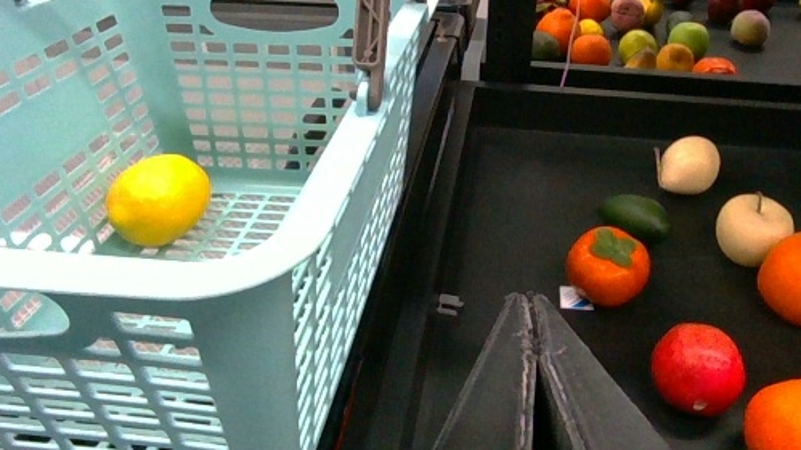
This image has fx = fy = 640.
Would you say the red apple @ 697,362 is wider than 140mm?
No.

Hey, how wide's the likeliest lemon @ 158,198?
About 74mm.

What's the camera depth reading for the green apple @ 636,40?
About 1237mm.

